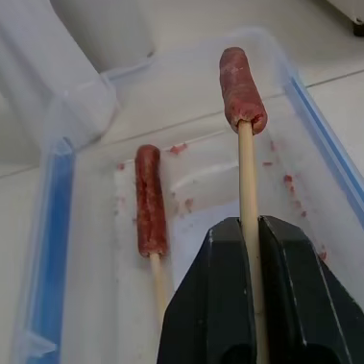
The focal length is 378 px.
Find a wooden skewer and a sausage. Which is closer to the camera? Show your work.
Wooden skewer: pixel (249, 182), depth ≈ 10.4 cm
Sausage: pixel (243, 90), depth ≈ 13.2 cm
Comparison: 10.4 < 13.2
Answer: wooden skewer
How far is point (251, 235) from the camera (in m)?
0.090
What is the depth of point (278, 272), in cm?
7.0
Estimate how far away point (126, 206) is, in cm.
25.1
